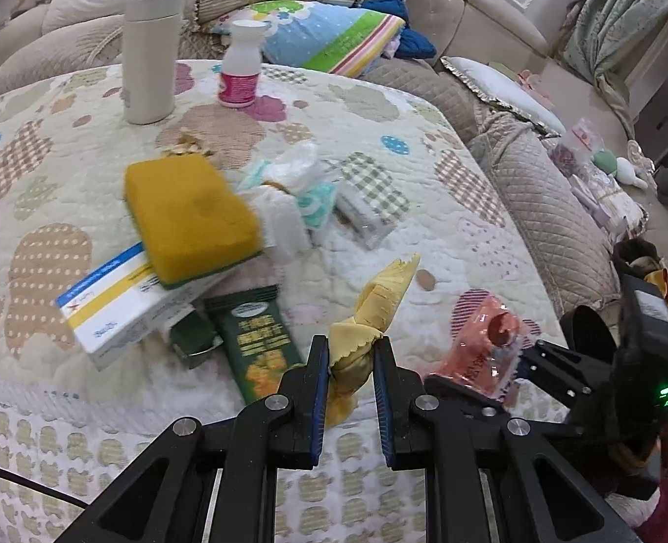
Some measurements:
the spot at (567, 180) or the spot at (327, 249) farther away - the spot at (567, 180)
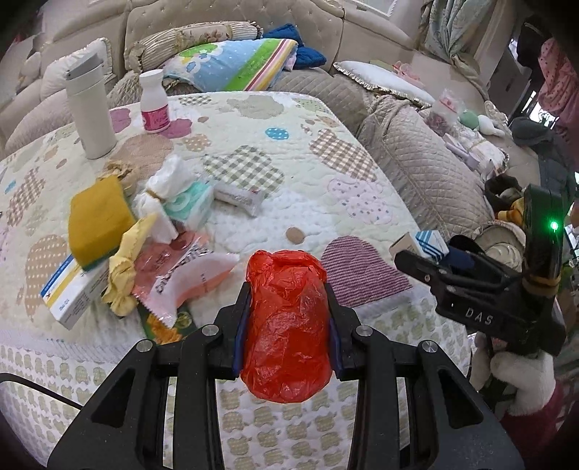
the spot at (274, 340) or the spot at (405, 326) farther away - the spot at (405, 326)
